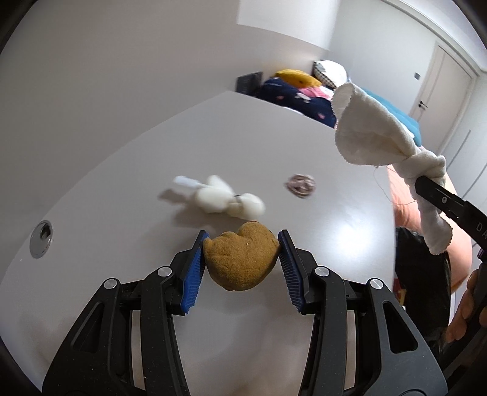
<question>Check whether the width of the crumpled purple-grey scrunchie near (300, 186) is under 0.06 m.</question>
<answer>yep</answer>
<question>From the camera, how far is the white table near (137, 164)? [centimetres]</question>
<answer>about 26.6 cm</answer>
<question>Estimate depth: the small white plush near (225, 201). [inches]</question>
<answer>about 8.3 in</answer>
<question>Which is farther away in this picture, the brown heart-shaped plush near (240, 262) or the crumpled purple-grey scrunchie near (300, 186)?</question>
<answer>the crumpled purple-grey scrunchie</answer>
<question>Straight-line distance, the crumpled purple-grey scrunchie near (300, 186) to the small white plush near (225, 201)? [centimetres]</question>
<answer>about 11.7 cm</answer>
